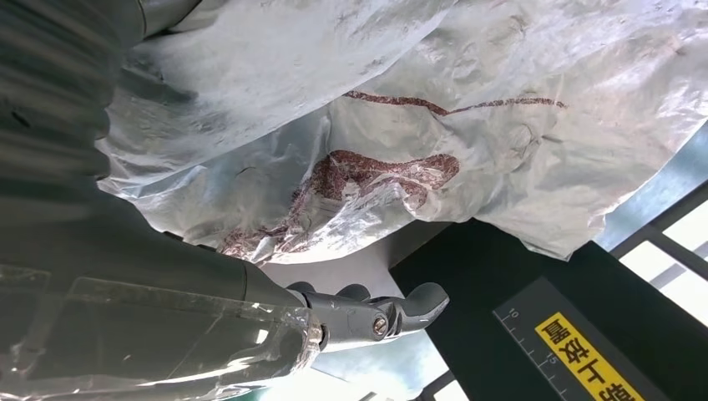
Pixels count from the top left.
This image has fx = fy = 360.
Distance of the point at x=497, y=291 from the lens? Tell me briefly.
27.8 cm.
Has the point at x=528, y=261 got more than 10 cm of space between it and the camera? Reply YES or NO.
YES
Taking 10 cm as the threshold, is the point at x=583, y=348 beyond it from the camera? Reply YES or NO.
YES
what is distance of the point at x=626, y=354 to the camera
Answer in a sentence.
It's 22.2 cm away.
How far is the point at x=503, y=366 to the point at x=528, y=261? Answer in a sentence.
I get 8.2 cm.
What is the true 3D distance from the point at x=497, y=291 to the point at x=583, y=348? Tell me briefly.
6.5 cm
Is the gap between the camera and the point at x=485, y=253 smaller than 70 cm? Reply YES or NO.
YES
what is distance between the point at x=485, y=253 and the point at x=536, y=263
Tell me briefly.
Roughly 4.0 cm.
